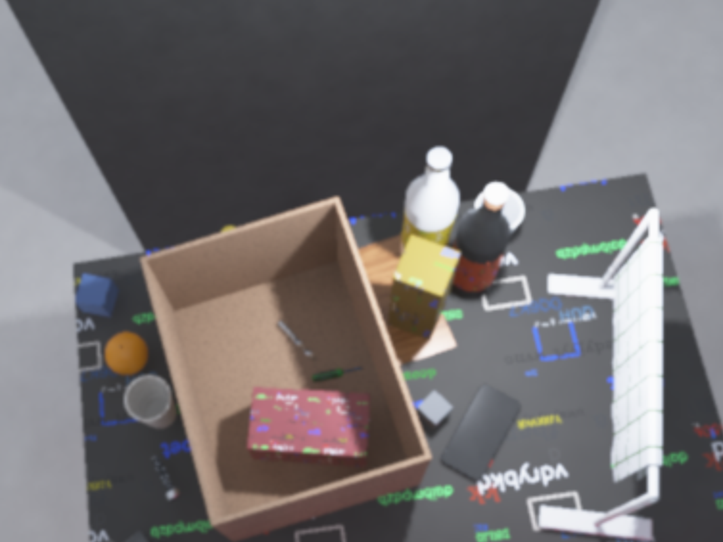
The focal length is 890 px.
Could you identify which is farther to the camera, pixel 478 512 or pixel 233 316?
pixel 233 316

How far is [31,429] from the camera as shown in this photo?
88.62 inches

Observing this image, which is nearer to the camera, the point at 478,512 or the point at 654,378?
the point at 654,378

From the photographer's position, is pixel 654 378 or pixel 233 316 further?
pixel 233 316

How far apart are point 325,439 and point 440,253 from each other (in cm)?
31.8

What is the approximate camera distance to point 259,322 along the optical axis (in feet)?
4.792

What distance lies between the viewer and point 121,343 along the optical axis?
1.383m

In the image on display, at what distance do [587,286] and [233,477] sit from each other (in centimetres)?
64.5

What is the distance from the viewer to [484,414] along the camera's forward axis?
140.0 cm

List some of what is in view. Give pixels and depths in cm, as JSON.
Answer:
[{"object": "box", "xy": [309, 426], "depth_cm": 130.8}, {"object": "block", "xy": [96, 295], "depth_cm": 142.7}, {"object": "bottle", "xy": [430, 203], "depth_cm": 130.9}, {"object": "phone", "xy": [480, 431], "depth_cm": 138.9}]

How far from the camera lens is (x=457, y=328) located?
1463 millimetres

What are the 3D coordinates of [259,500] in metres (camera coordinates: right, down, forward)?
(-0.156, 0.355, 1.349)

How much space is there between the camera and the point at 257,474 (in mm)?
1365

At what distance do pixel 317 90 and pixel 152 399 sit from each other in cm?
73.0

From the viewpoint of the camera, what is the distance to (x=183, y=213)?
216.1cm

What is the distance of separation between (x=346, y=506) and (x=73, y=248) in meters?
1.425

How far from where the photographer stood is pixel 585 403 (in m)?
1.417

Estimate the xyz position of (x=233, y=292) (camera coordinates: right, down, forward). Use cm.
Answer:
(-21.4, 3.5, 147.5)
